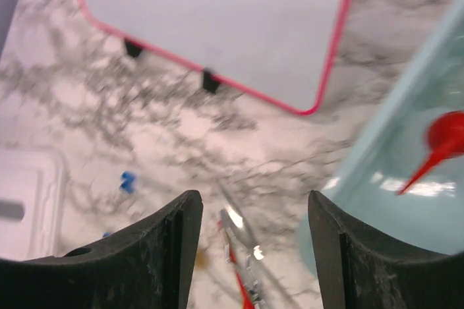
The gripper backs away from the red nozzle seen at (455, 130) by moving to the left.
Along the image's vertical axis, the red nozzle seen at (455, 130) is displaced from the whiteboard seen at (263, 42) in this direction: down.
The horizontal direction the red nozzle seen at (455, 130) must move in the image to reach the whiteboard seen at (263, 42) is left.
